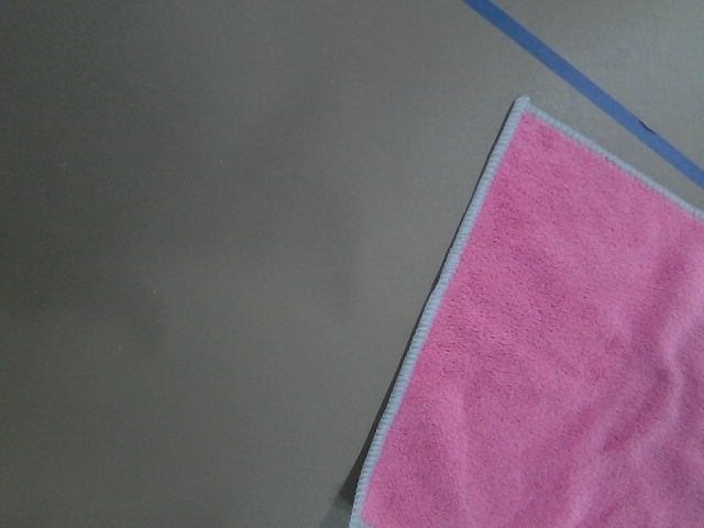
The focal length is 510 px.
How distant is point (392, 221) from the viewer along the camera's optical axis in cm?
26.3

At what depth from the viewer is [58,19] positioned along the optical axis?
0.748 ft

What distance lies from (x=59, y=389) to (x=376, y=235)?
0.162 m

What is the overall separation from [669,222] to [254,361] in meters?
0.252

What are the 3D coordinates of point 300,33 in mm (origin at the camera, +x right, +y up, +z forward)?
(-25, 116, 253)

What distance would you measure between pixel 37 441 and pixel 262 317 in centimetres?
11.1

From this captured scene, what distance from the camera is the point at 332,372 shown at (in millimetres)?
254

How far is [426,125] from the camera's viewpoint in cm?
26.8

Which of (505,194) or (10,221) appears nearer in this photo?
(10,221)

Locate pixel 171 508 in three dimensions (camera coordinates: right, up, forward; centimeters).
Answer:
(-8.4, -11.2, 23.6)

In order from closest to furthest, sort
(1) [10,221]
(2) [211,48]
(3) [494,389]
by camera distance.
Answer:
(1) [10,221], (2) [211,48], (3) [494,389]

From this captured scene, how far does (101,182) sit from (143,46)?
6.6cm

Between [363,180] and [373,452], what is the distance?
13.7cm

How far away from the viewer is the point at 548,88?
285mm

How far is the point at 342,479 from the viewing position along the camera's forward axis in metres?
0.254

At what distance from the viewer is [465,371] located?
0.268m

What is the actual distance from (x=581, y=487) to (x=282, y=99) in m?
0.262

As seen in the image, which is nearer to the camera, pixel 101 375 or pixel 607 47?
pixel 101 375

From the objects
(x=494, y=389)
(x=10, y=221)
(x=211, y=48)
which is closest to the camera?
(x=10, y=221)

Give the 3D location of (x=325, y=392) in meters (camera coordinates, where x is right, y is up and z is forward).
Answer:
(-0.013, -0.062, 0.253)

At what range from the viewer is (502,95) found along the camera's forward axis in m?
0.279

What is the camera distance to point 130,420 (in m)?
0.232

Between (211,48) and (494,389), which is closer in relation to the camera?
(211,48)
